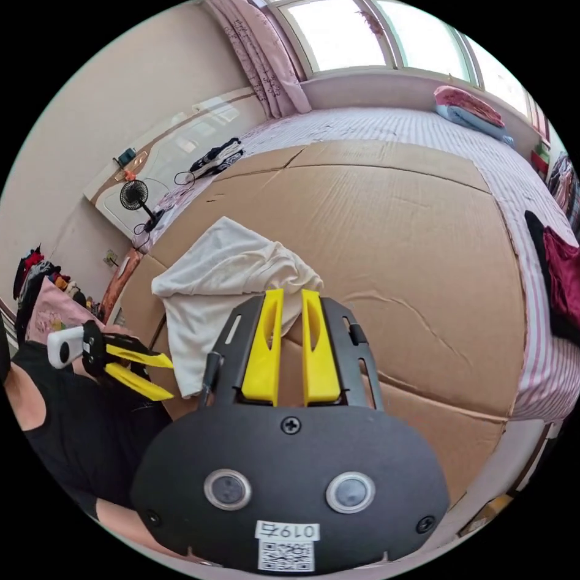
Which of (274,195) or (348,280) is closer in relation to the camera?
(348,280)

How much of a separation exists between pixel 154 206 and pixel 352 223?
196.2 cm

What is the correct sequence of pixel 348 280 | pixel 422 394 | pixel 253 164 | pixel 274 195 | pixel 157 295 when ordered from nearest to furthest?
pixel 422 394 < pixel 348 280 < pixel 157 295 < pixel 274 195 < pixel 253 164

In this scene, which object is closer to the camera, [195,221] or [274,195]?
[274,195]

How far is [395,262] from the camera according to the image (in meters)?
0.313

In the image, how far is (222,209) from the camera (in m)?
0.718

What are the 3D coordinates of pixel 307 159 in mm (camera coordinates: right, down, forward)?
(81, -632, 697)

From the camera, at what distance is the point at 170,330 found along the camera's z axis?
410 mm

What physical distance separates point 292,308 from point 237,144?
170.5 cm

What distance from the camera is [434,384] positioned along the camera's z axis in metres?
0.189

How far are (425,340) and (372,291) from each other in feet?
0.435

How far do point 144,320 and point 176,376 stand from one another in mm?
380

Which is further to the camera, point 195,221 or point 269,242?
point 195,221

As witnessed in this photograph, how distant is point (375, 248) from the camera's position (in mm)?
344

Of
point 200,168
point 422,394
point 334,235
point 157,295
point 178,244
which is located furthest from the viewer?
point 200,168

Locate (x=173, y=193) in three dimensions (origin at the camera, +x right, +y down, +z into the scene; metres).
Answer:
(-1.192, -0.990, 1.373)

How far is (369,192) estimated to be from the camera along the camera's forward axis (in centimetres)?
43.9

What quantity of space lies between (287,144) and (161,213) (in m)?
1.171

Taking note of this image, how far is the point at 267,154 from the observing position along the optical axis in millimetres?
954

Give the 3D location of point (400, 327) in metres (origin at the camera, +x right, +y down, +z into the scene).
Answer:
(0.190, 0.064, 0.254)

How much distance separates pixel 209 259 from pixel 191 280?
0.281 feet

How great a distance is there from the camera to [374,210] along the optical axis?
399mm

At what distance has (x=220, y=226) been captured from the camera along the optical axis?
0.525 metres
